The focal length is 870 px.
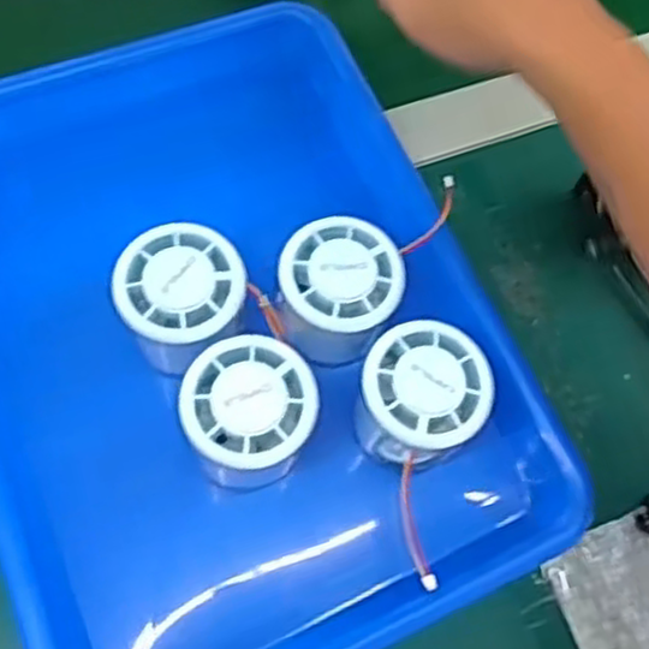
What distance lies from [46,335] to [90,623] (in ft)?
0.440

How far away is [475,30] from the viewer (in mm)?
372

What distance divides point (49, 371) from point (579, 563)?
0.887ft

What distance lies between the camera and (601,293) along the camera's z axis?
0.469 m

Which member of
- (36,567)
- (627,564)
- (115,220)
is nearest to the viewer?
(36,567)

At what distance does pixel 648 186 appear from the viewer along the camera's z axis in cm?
34.6

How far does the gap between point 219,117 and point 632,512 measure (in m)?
0.302

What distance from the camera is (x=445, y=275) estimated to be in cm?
44.7

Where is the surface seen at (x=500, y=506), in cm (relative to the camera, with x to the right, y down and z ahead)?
(8.1, 8.3, 40.7)

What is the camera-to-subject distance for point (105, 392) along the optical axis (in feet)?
1.411

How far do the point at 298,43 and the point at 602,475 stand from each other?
287mm

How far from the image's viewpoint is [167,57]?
1.593ft

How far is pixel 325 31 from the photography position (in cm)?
48.3

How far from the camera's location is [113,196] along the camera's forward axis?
470 millimetres

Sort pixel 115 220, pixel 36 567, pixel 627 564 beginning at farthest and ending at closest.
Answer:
pixel 115 220 > pixel 627 564 > pixel 36 567

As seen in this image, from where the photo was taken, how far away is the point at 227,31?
487mm

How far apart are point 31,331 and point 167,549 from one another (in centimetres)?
12.4

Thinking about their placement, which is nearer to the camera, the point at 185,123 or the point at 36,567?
the point at 36,567

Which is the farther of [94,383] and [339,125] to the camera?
[339,125]

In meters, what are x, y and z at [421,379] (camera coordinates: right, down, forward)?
(0.043, 0.023, 0.384)

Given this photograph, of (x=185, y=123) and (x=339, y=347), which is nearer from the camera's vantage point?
(x=339, y=347)

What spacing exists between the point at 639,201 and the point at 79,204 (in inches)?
11.23

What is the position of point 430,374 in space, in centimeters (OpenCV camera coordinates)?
(4.7, 2.1, 38.4)
